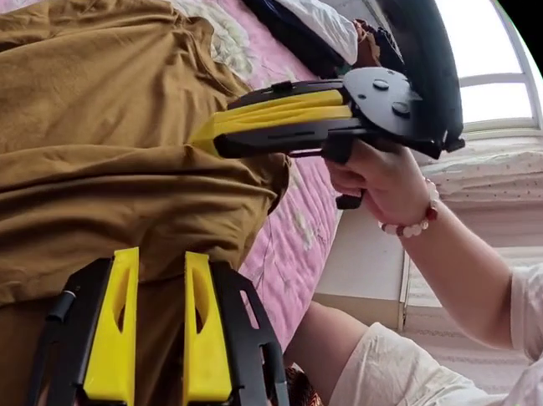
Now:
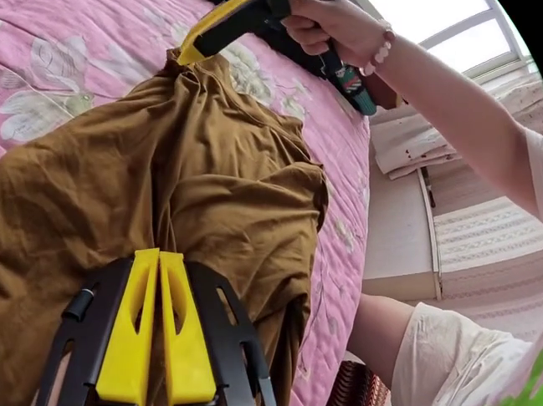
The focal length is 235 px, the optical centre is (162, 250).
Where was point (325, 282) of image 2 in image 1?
[268, 270]
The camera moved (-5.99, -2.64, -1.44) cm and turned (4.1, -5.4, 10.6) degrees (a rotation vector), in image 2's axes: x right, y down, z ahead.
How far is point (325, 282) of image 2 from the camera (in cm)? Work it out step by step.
In image 1: (268, 270)
Lens distortion: too large to triangulate
Depth ~ 26.9 cm
